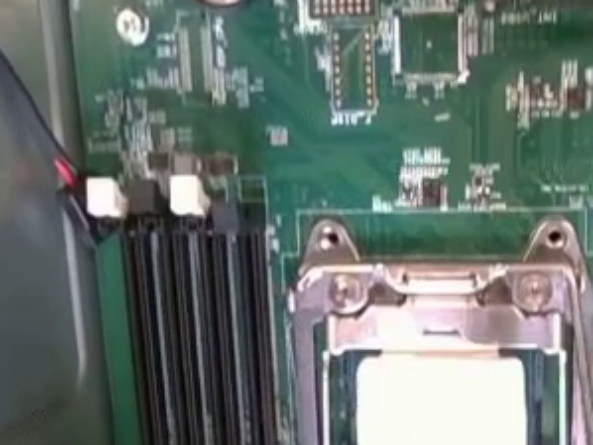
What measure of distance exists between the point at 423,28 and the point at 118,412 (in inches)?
5.08

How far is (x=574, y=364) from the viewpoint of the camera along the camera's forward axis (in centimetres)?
18.3

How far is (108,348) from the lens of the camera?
217mm

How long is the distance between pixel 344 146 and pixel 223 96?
3.2 cm

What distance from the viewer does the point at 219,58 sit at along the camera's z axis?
0.203 metres

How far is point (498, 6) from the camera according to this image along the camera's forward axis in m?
0.184

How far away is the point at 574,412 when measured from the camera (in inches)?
7.24

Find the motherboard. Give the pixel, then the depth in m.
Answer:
(449, 56), 0.188 m

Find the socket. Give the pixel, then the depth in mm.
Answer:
(437, 289), 187 mm

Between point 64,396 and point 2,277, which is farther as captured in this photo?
point 64,396

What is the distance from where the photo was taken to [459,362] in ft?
0.612

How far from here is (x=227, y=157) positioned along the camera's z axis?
0.203 m

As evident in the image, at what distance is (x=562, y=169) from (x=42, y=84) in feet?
0.416

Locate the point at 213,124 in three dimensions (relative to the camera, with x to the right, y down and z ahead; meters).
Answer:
(-0.020, -0.024, 0.205)

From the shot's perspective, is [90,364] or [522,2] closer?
[522,2]

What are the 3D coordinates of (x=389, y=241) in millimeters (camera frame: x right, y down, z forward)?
(24, 5, 196)

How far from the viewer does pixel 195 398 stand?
211 mm

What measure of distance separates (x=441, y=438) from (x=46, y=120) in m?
0.124
